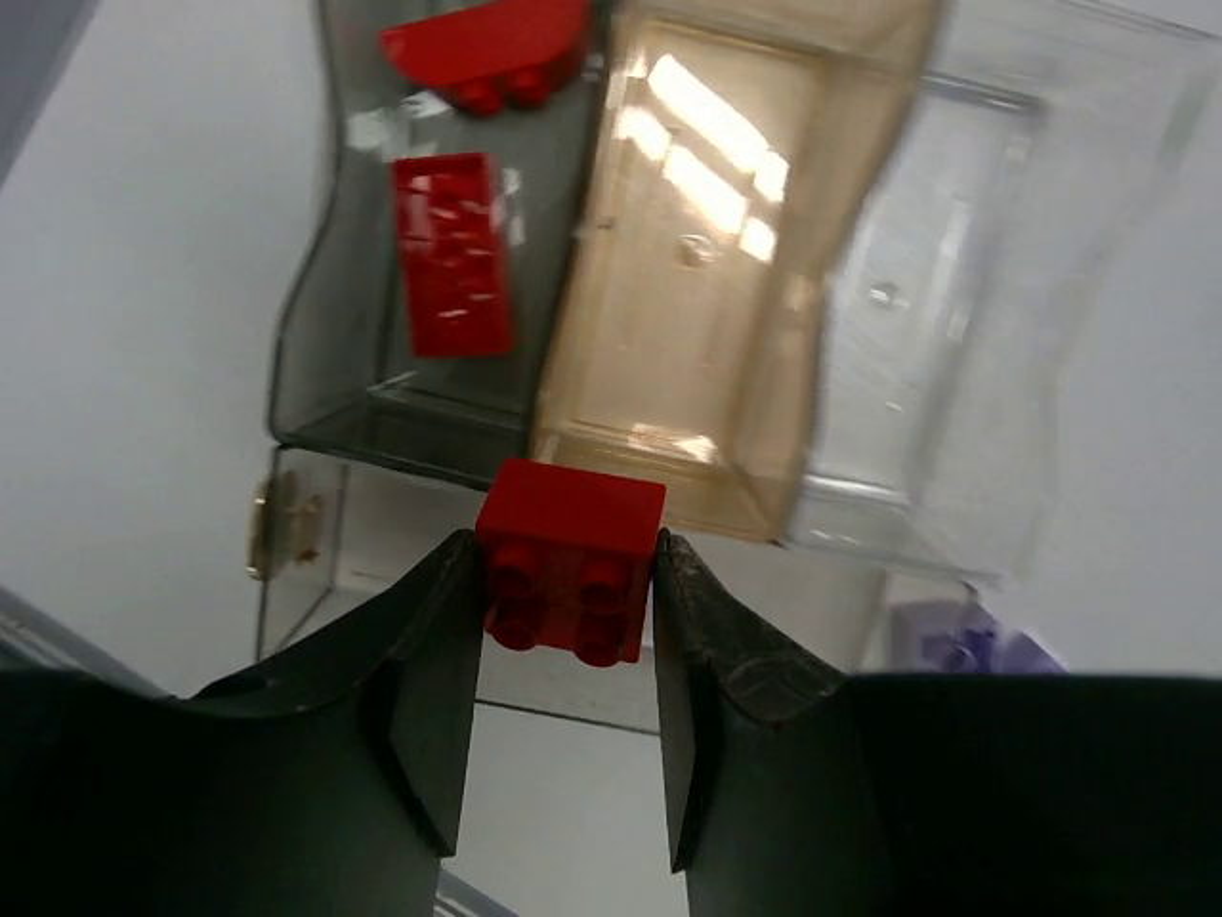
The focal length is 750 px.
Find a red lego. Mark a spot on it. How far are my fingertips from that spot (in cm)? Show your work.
Where the fingertips would meet: at (569, 550), depth ≈ 14.9 cm
Red lego: at (566, 535), depth ≈ 13.3 cm
Ahead = object depth - fingertip depth = 13.3 - 14.9 = -1.6 cm
Right of the fingertips ≈ 0.0 cm
Down from the fingertips ≈ -0.4 cm
Straight-line distance = √(ahead² + right² + down²) = √((-1.6)² + 0.0² + (-0.4)²) = 1.6 cm
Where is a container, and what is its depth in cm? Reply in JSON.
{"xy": [753, 119], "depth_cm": 25.8}
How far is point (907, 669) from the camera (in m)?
0.303
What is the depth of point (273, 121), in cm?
26.0
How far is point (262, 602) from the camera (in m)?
0.309
